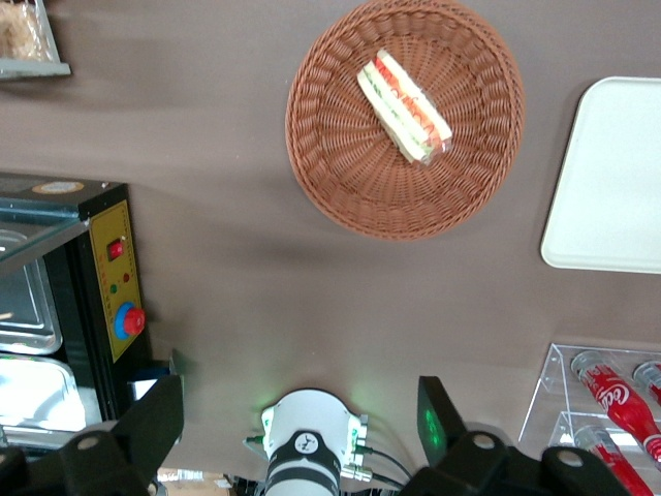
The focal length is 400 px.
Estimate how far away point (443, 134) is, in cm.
42.9
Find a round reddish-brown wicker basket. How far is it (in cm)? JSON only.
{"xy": [341, 155], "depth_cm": 55.7}
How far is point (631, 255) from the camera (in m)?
0.60
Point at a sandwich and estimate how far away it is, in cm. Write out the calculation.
Pixel: (405, 106)
Endpoints: (382, 124), (422, 93)
Span in the image = sqrt((422 - 382)^2 + (124 - 93)^2) = 51 px
Real span: about 5.4 cm
Depth = focal length * real span / span in the image = 400 * 5.4 / 51 = 42.4 cm
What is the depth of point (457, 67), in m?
0.50
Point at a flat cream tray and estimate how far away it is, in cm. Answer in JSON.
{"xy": [615, 175], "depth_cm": 55.5}
